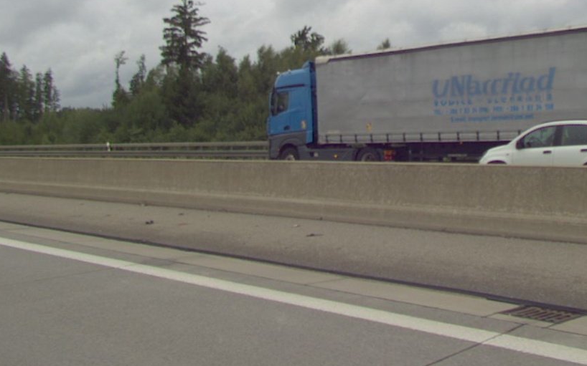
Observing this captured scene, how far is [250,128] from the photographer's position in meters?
70.9

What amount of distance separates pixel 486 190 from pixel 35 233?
760 cm

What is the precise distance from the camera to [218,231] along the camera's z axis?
11363 mm

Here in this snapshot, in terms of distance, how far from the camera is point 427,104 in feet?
69.4

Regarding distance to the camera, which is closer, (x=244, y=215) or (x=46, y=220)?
(x=244, y=215)

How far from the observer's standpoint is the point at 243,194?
12.7 meters

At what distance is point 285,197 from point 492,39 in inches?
400

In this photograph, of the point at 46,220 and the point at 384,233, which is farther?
the point at 46,220

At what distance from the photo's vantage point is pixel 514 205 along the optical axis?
879cm

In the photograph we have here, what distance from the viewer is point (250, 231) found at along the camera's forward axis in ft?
36.3

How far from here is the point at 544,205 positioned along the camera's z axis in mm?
8532

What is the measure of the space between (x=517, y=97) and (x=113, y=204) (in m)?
10.7

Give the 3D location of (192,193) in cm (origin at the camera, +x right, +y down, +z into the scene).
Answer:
(-186, 17, 1372)

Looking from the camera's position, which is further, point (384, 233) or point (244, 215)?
point (244, 215)

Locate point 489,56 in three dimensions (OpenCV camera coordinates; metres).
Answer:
(5.50, -3.45, 19.45)

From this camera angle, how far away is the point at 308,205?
11423 millimetres

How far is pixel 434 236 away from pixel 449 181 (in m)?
0.76

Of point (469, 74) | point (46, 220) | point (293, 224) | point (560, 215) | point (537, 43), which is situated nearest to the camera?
point (560, 215)

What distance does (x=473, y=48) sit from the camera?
1977cm

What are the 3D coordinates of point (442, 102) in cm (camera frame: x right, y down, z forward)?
(444, -234, 2082)

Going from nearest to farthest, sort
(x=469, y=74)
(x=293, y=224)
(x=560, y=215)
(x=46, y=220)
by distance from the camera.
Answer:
(x=560, y=215) < (x=293, y=224) < (x=46, y=220) < (x=469, y=74)

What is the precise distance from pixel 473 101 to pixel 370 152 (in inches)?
159

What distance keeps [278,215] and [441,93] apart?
34.0 ft
